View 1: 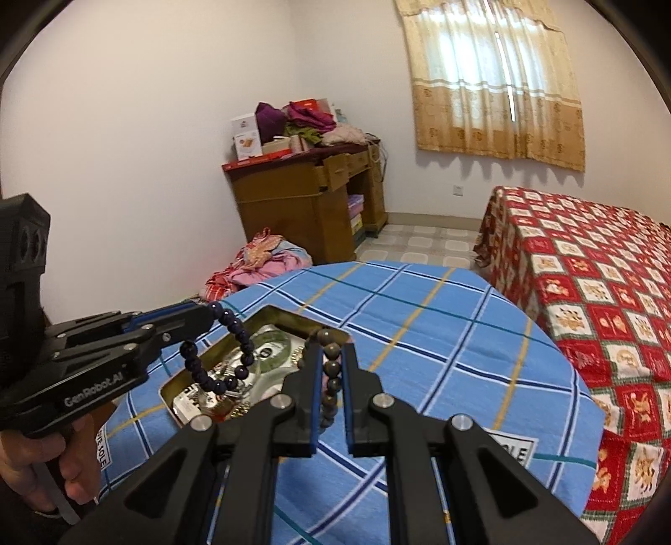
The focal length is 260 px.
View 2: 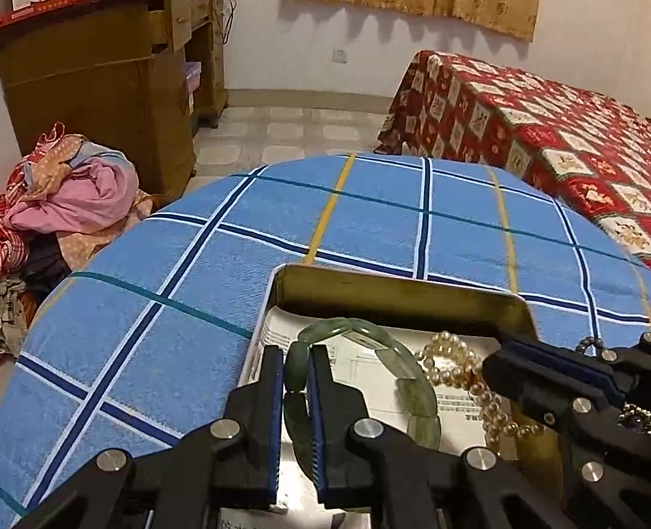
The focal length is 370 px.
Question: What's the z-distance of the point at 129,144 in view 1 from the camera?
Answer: 757 mm

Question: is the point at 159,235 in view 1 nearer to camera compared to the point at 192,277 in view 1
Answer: Yes

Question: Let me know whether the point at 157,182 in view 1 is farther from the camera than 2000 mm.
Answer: No

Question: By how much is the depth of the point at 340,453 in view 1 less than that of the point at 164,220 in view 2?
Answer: 65 mm

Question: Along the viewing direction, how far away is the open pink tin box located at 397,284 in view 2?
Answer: 198 mm

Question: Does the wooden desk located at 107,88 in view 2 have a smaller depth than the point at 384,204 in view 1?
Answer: Yes

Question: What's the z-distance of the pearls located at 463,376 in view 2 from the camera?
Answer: 165 mm

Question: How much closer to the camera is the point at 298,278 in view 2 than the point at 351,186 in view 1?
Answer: 1644 mm

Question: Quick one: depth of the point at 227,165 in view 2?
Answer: 1513 mm

